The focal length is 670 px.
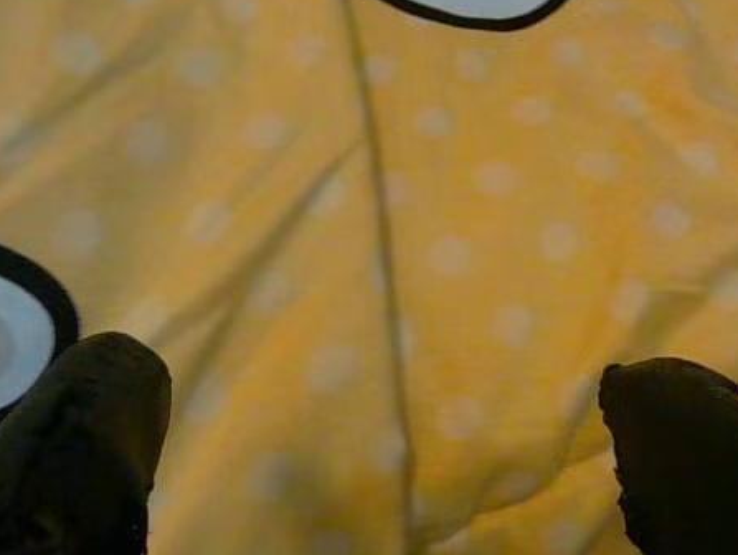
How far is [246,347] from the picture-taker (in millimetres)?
174

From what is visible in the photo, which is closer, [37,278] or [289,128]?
[37,278]

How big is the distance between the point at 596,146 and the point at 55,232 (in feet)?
0.52

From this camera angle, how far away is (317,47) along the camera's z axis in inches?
8.54

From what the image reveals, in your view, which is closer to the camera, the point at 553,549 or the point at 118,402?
the point at 118,402

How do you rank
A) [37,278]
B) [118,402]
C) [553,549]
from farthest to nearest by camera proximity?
[553,549], [37,278], [118,402]

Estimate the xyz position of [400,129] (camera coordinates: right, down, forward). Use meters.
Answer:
(0.009, -0.045, 0.208)

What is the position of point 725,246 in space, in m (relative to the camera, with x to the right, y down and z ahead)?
(0.102, -0.009, 0.198)

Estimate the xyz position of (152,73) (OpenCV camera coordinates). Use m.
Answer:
(-0.062, -0.059, 0.192)

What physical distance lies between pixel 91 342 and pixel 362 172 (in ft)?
0.39

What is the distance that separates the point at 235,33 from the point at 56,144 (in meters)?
0.07

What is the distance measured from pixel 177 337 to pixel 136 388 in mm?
84

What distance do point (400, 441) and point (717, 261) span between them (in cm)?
10.5

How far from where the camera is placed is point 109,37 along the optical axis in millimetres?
189

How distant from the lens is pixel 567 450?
18.7 centimetres

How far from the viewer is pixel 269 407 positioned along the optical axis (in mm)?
172

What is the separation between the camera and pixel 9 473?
63 mm

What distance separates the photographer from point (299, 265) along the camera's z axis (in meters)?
0.18

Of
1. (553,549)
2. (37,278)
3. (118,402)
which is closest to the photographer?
(118,402)

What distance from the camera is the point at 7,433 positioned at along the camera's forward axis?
0.07m

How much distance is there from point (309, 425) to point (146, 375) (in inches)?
3.46

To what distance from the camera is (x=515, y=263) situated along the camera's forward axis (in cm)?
19.3

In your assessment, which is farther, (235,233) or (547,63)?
(547,63)
